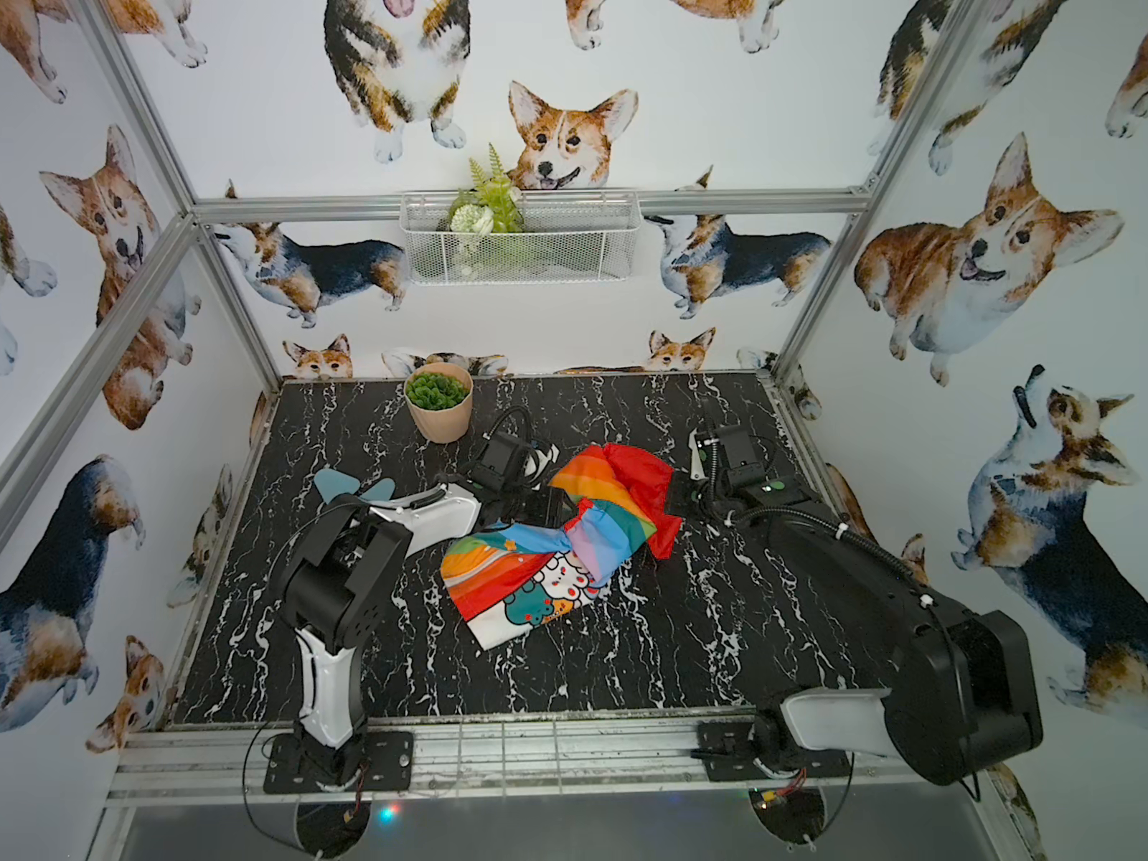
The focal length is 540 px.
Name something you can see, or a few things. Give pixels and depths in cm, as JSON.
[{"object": "green succulent plant", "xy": [430, 392], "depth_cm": 104.0}]
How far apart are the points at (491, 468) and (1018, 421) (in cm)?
71.1
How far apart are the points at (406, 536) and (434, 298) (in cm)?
72.0
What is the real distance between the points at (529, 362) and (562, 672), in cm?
68.8
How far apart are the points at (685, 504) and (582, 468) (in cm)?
24.8
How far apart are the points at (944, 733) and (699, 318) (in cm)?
89.8
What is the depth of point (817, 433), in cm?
117.8
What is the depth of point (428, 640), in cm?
86.4
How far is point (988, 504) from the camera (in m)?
0.760
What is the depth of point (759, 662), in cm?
84.1
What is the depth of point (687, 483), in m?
0.787
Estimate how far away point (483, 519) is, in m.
0.724
